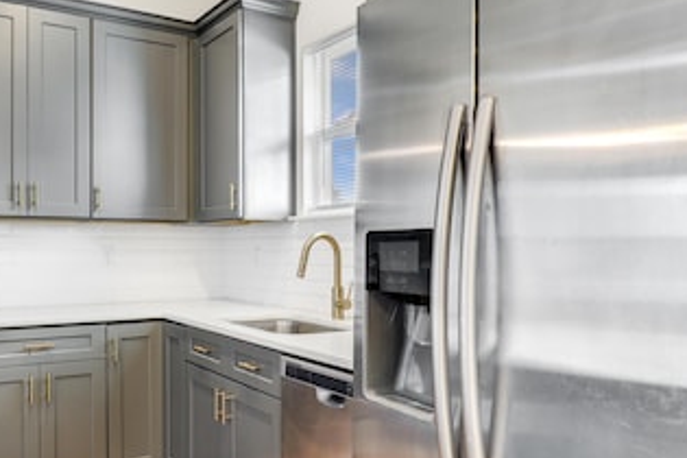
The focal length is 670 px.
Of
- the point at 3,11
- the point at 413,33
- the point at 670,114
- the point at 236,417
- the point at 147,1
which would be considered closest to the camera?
the point at 670,114

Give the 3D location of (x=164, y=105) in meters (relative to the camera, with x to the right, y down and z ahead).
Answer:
(-0.99, -0.67, 3.62)

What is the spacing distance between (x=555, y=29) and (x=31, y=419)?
275cm

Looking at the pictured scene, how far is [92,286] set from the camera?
369 cm

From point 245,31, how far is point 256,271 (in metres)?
1.28

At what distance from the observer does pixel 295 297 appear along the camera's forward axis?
336 cm

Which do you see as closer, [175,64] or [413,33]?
[413,33]

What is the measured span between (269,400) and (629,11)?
5.82 ft

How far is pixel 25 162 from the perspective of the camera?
10.5 feet

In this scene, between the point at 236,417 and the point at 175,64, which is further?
the point at 175,64

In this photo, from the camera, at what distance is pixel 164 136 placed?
3.62 m

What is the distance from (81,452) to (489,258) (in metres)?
2.54

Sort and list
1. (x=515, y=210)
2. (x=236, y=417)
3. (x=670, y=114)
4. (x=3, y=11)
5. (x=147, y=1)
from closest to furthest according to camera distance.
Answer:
(x=670, y=114) → (x=515, y=210) → (x=236, y=417) → (x=3, y=11) → (x=147, y=1)

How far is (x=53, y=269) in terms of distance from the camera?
11.7 feet

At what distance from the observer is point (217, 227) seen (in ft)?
13.5

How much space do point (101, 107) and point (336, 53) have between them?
126 centimetres

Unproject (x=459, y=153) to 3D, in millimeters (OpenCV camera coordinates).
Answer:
(204, -134, 1220)

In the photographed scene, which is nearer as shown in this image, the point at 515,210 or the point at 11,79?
the point at 515,210

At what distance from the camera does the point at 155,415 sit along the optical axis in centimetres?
321

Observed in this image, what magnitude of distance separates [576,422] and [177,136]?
9.91 ft

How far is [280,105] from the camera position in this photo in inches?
133

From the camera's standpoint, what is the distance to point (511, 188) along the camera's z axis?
1154 mm

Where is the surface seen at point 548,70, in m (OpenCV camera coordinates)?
(0.33, -0.25, 1.11)
